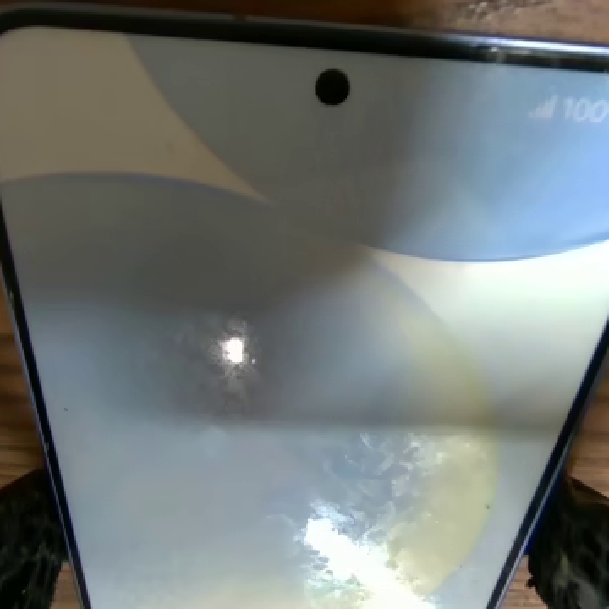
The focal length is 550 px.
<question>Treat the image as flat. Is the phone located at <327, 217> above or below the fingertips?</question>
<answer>above</answer>
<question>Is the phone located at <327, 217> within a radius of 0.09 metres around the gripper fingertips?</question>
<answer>yes</answer>
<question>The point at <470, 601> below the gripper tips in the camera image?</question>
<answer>yes</answer>
